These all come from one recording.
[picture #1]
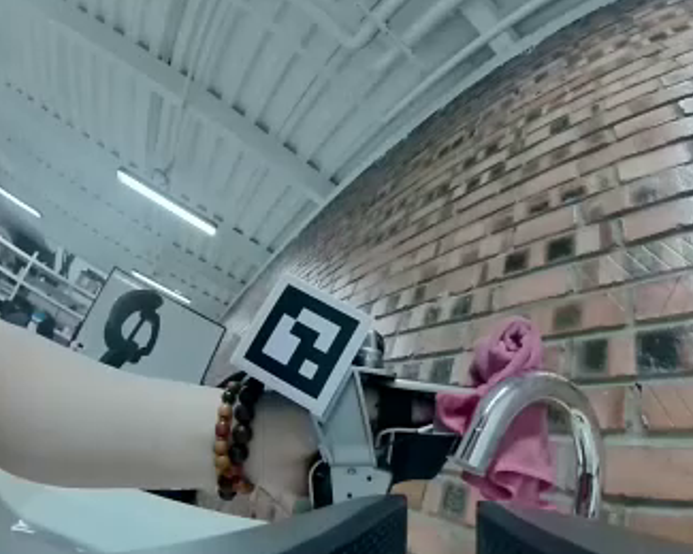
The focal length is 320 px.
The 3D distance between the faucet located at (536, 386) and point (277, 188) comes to 3106 millimeters.
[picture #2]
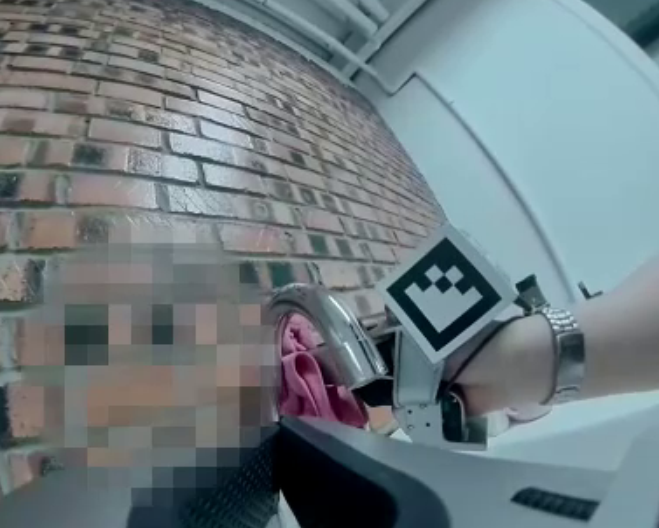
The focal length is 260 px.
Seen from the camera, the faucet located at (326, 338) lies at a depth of 139 millimeters.
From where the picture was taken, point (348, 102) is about 1283 millimeters away.
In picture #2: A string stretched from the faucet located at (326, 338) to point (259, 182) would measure 391 millimeters.
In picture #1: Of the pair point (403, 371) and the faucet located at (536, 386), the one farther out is point (403, 371).
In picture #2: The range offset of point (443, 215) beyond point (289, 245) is 976 millimeters.
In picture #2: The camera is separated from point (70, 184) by 215 millimeters.
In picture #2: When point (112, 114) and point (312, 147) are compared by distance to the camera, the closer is point (112, 114).
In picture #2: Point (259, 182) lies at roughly 459 millimeters from the camera.
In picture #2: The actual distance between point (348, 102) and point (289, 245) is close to 1184 millimeters.
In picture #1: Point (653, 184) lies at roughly 313 millimeters from the camera.
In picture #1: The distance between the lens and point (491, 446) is 138 millimeters.
